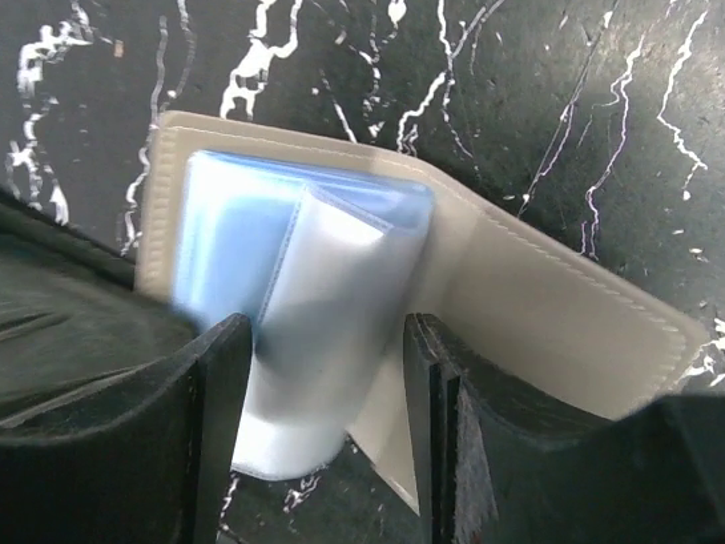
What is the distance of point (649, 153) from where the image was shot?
0.16m

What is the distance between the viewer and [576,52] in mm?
163

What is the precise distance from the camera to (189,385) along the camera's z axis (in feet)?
0.30

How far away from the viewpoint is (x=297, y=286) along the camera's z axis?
0.446 feet

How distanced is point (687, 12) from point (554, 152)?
5.2 centimetres

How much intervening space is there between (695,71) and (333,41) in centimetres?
12.0

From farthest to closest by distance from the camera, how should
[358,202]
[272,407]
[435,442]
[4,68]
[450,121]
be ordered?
[4,68], [450,121], [272,407], [358,202], [435,442]

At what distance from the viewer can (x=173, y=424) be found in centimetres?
7.9

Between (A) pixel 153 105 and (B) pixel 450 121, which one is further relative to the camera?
(A) pixel 153 105

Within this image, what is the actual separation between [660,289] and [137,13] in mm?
240

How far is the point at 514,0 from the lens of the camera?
0.545 ft

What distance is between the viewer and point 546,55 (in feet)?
0.55

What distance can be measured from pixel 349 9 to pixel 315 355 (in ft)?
0.42

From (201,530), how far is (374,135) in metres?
0.15

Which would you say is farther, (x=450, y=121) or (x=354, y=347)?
(x=450, y=121)

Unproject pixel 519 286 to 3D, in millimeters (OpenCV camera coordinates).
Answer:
(56, 5, 188)

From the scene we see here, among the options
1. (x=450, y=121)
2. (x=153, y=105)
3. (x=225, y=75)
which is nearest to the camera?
(x=450, y=121)

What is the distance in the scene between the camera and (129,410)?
76mm

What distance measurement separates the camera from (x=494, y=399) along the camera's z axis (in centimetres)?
8.3

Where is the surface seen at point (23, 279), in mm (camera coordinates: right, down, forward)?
(-79, 2, 119)

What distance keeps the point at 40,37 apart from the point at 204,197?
8.16 inches

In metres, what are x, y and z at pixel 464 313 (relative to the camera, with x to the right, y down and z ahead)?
(0.038, 0.015, 0.198)

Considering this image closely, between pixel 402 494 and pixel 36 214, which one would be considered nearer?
pixel 36 214
